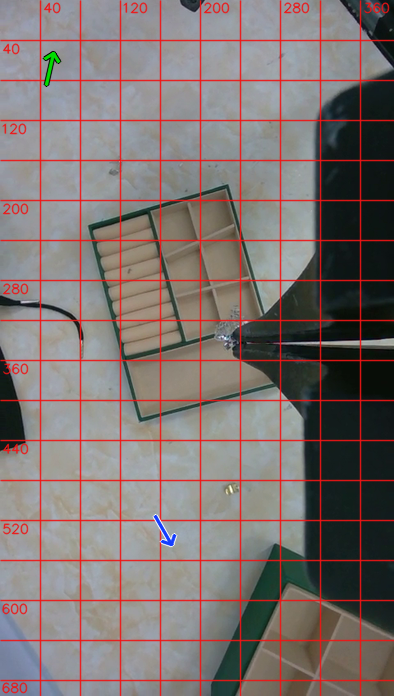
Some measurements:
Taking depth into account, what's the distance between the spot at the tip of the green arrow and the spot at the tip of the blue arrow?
They're about 22.6 inches apart.

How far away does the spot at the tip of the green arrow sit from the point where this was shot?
The spot at the tip of the green arrow sits about 16.0 inches away.

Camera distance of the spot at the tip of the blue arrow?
The camera is 15.3 inches from the spot at the tip of the blue arrow.

